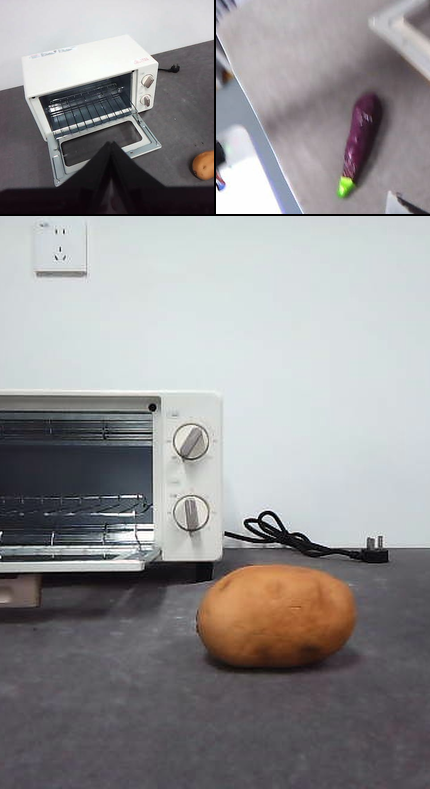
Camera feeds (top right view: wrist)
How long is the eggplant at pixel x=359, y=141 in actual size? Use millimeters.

158 mm

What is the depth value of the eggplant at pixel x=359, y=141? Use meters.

0.468 m

